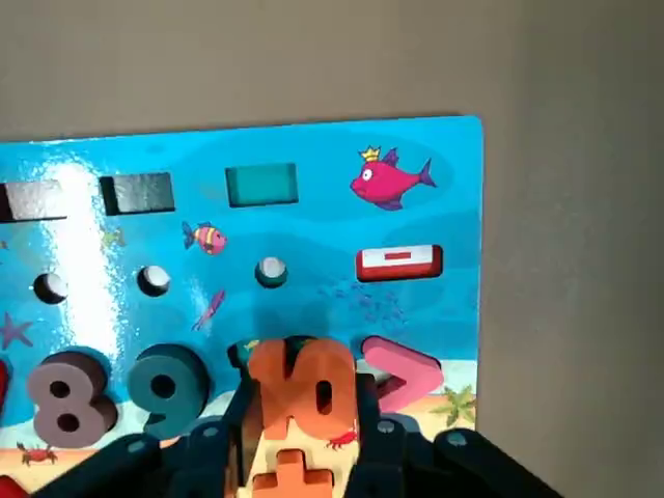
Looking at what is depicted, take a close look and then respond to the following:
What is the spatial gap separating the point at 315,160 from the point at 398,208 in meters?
0.036

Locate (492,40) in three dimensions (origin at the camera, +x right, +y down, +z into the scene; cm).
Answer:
(5.6, -7.5, 14.2)

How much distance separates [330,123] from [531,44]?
0.255ft

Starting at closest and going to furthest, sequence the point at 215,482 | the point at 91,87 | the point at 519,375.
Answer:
the point at 215,482 → the point at 91,87 → the point at 519,375

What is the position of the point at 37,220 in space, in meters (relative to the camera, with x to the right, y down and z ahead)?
(-0.108, -0.011, 0.146)

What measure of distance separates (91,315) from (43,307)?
0.018m

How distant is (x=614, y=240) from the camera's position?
16.1 centimetres

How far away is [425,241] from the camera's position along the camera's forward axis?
0.508 feet

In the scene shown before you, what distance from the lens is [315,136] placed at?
144mm

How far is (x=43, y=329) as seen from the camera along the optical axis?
156 mm

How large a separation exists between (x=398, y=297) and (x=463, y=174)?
0.053 m

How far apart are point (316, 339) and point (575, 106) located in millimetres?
130

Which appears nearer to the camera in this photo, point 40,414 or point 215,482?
point 215,482

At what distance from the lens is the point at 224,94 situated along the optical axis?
14.1 centimetres

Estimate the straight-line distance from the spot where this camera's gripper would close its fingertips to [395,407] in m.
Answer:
0.037

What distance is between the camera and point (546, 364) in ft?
0.567

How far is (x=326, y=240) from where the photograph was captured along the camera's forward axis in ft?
0.501

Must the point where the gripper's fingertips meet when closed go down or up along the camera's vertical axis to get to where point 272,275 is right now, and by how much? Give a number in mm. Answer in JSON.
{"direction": "up", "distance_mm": 45}

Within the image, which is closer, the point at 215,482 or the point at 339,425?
the point at 215,482

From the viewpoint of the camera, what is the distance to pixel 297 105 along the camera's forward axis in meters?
0.144

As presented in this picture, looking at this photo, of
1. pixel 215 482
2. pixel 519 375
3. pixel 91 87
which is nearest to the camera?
pixel 215 482

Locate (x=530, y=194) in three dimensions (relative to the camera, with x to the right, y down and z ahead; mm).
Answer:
(77, -22, 155)

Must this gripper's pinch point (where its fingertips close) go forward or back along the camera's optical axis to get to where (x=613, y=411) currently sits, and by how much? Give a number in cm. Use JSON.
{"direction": "forward", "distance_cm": 2.4}

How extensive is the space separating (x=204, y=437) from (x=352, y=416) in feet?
0.198

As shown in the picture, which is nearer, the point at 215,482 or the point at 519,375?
the point at 215,482

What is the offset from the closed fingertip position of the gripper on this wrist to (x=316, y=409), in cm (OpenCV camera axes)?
(0.2, 0.4, -0.7)

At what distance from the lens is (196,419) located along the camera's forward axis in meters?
0.160
